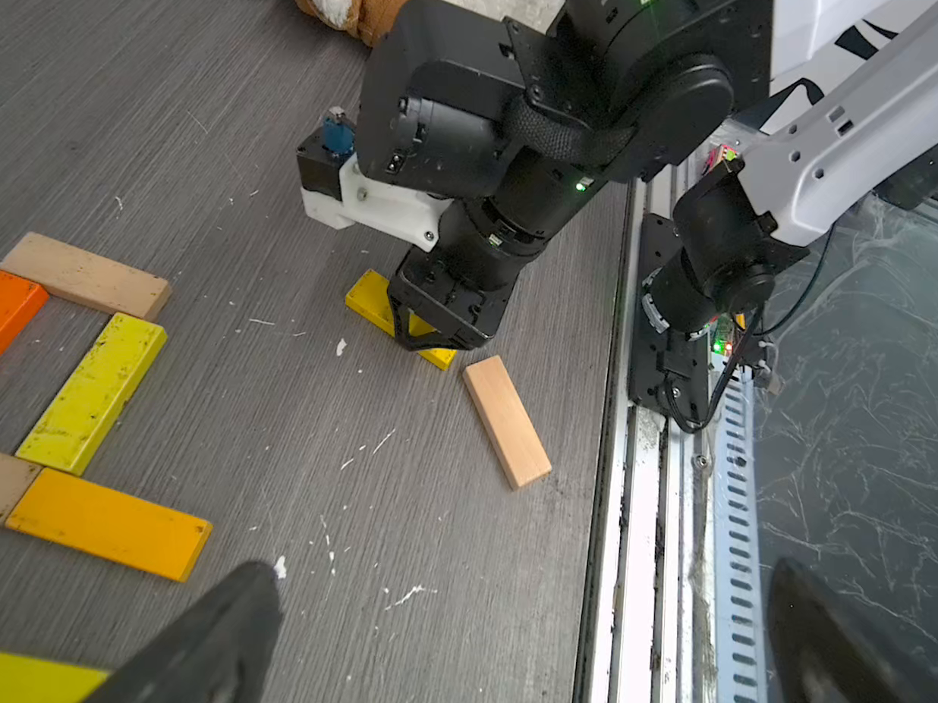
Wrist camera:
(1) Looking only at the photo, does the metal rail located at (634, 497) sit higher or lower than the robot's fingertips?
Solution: Higher
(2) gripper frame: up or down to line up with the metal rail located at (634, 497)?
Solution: Down
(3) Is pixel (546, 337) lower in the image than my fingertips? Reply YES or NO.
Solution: NO
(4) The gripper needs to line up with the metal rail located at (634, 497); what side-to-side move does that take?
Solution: Right by 9.5 cm
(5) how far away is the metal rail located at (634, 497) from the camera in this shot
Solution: 38.4 cm
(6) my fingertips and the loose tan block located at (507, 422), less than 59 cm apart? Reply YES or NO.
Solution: YES
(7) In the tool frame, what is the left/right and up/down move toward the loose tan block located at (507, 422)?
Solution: Left by 0.1 cm, then down by 15.1 cm
